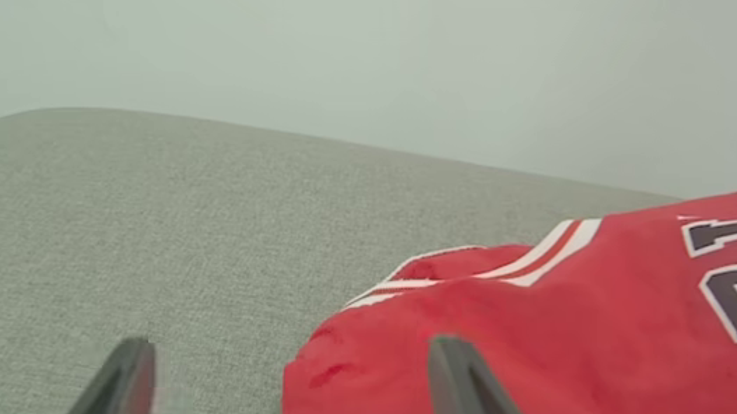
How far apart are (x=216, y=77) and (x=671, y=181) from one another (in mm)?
428

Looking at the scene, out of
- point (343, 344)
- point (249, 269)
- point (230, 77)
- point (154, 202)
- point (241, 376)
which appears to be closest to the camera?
point (343, 344)

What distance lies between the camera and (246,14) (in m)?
0.64

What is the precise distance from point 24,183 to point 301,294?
186mm

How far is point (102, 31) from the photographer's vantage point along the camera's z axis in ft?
2.14

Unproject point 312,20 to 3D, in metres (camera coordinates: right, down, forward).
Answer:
(-0.050, -0.162, 0.638)

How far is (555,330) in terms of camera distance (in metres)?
0.22

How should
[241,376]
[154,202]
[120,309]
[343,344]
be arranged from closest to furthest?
[343,344] → [241,376] → [120,309] → [154,202]

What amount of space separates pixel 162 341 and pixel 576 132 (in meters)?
0.49

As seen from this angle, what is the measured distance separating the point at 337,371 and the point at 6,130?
36.0 centimetres

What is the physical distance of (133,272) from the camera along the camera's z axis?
0.951 feet

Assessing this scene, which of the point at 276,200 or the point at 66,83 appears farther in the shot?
the point at 66,83

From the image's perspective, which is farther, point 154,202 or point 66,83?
point 66,83

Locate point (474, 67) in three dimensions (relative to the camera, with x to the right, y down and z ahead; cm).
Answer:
(9.2, -11.8, 64.0)

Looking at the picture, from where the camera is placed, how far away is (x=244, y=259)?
0.31 metres

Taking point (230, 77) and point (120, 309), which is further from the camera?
point (230, 77)

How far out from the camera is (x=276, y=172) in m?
0.41

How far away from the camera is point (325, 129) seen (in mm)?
668

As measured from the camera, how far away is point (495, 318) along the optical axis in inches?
8.81

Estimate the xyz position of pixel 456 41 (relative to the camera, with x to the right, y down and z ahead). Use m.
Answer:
(0.075, -0.139, 0.635)

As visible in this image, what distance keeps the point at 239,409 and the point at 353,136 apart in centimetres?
46.3

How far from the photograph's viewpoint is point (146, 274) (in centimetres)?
28.9

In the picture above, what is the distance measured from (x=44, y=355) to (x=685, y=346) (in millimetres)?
219
